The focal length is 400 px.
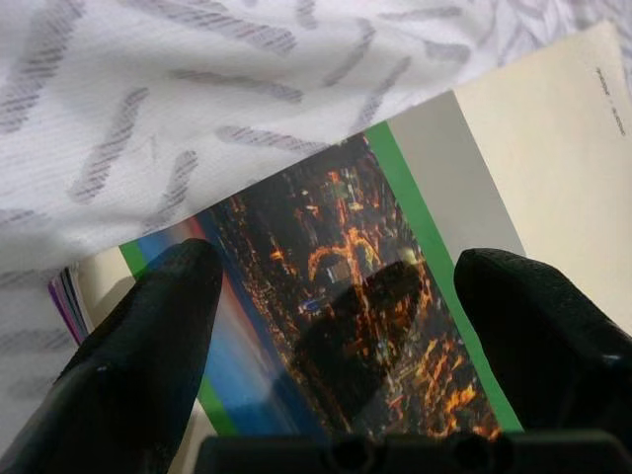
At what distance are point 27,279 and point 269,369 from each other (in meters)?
0.062

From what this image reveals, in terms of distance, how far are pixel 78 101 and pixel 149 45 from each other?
0.064 ft

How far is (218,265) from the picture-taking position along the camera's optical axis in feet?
0.327

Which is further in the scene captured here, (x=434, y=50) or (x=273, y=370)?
(x=434, y=50)

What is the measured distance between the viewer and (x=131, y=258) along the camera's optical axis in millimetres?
96

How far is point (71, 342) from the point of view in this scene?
0.092 metres

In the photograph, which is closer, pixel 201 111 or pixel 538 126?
pixel 201 111

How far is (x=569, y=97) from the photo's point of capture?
152mm

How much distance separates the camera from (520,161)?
139 millimetres

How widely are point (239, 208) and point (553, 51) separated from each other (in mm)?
138

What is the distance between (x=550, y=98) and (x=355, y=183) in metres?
0.087

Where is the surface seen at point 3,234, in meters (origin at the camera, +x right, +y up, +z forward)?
(-0.065, 0.000, 0.082)

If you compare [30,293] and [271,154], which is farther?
[271,154]

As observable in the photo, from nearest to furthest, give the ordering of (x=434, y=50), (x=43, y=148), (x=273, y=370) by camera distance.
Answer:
1. (x=43, y=148)
2. (x=273, y=370)
3. (x=434, y=50)

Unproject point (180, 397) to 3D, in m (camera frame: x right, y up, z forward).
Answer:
(-0.025, -0.029, 0.072)

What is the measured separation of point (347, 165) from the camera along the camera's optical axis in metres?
0.124

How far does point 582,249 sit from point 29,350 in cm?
16.9

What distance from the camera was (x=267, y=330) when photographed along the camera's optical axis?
0.110 metres

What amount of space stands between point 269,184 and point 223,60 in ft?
0.112

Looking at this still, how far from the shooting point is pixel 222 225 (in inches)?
4.19

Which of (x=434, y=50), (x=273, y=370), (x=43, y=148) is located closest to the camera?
(x=43, y=148)

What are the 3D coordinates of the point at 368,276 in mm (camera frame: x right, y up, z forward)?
(16, -13, 122)

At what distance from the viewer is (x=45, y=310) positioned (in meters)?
0.090
